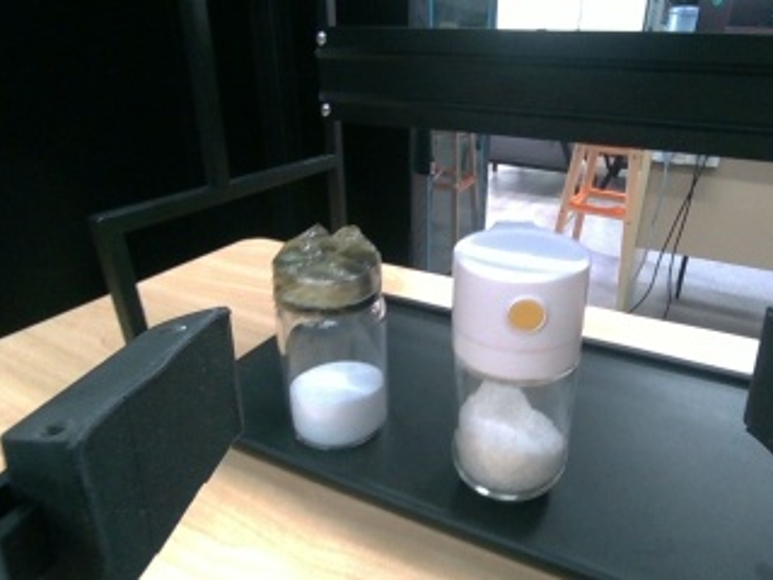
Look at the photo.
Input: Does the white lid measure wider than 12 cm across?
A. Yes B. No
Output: B
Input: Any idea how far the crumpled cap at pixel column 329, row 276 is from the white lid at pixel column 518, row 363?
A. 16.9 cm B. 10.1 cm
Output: B
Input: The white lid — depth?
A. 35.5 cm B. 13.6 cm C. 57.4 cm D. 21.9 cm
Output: D
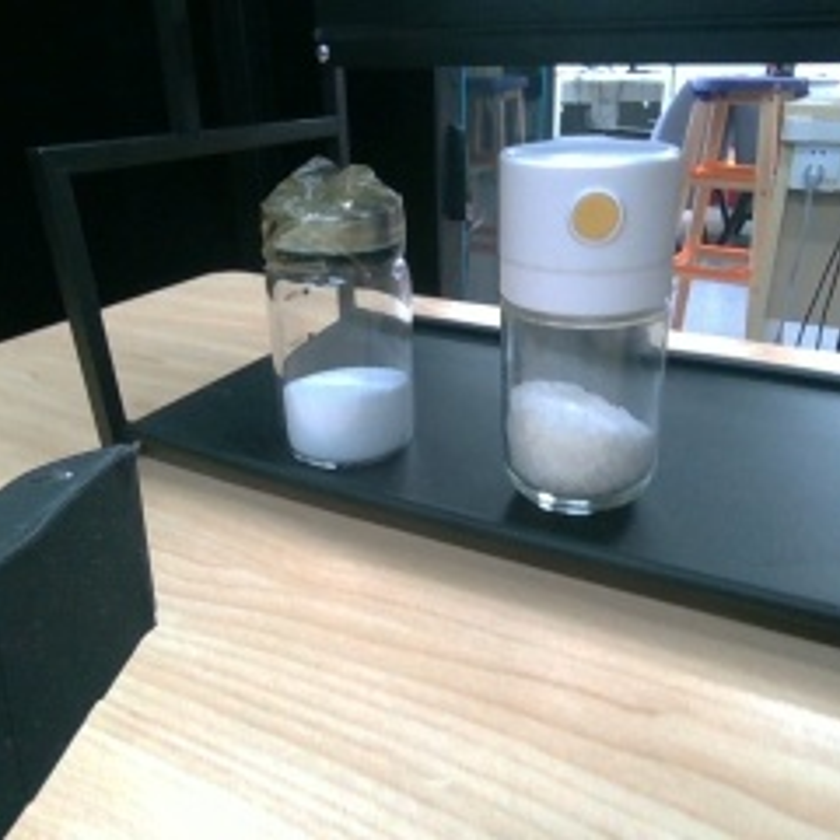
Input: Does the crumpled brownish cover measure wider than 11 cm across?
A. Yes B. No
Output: B
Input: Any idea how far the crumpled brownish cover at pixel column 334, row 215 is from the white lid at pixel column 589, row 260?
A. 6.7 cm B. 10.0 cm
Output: B
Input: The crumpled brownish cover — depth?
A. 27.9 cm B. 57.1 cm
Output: A
